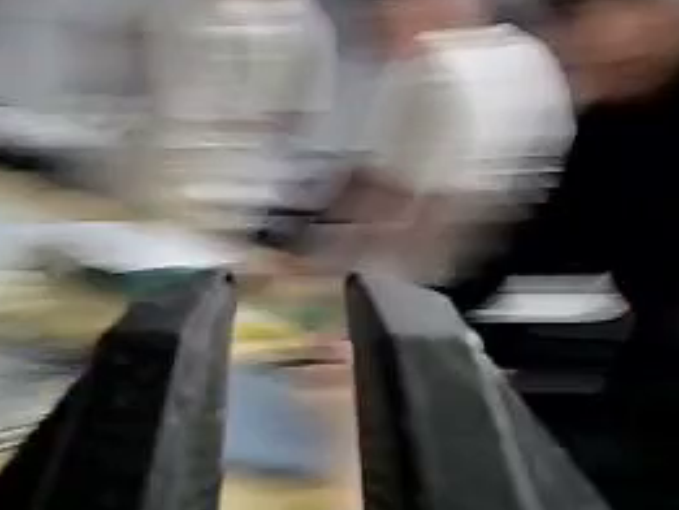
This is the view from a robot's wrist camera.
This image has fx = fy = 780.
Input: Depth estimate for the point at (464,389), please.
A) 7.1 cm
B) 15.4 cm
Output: A
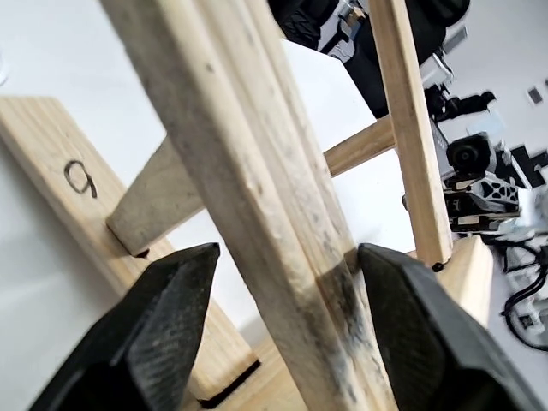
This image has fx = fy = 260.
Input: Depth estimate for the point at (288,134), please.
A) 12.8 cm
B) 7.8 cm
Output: B
